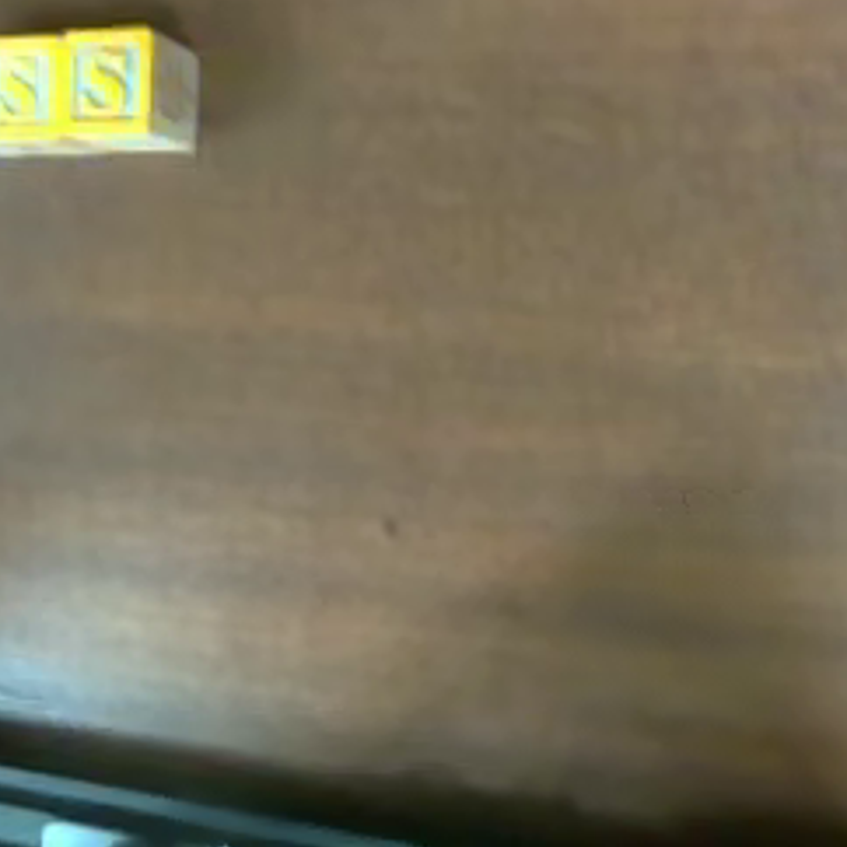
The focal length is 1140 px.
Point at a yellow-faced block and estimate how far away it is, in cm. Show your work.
Pixel: (131, 113)
Endpoints: (71, 91), (197, 91)
Size in the image = 197 − 71 = 126 px
True size ≈ 3.8 cm
Distance from the camera = focal length × true size ÷ size in the image = 1140 × 3.8 ÷ 126 = 34.4 cm
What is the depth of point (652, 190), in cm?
31.6
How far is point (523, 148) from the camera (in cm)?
32.7
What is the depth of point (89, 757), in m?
0.395
